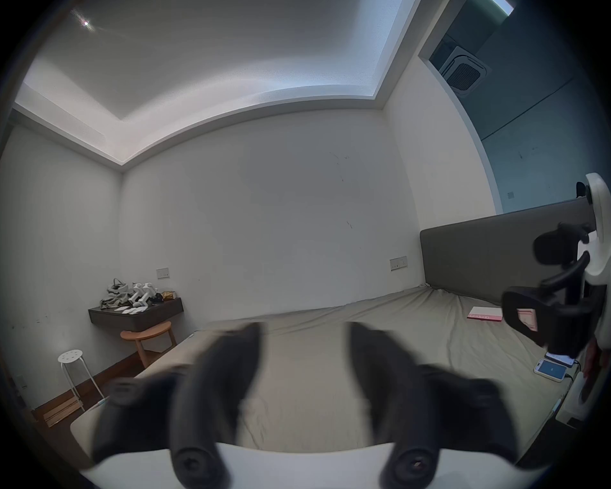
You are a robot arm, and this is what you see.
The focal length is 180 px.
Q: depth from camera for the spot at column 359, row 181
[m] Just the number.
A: 1.493
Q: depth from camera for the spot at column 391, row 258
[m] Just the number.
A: 1.468
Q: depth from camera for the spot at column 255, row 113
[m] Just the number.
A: 1.429
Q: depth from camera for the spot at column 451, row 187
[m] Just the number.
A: 0.996
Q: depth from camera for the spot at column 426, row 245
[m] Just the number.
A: 1.335
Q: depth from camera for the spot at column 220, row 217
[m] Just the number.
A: 1.461
